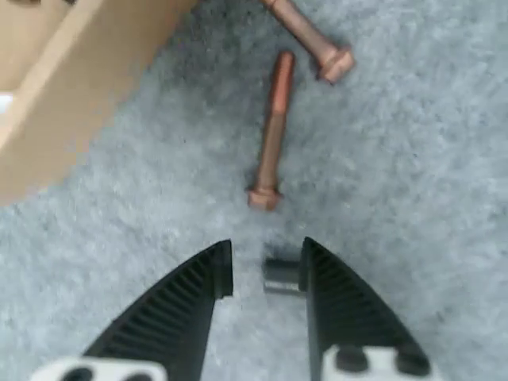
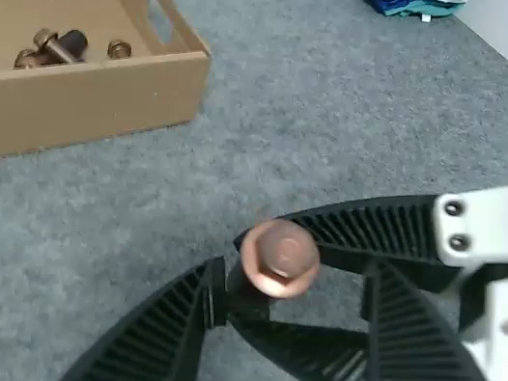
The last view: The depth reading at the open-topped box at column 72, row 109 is 0.29 metres.
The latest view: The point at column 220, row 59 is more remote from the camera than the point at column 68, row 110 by 0.14 metres.
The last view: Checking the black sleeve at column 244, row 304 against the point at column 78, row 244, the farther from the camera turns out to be the point at column 78, row 244.
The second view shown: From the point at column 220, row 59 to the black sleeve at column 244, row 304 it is 0.34 metres.
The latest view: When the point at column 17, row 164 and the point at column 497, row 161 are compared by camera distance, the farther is the point at column 497, row 161.
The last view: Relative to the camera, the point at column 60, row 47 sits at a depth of 0.33 metres.
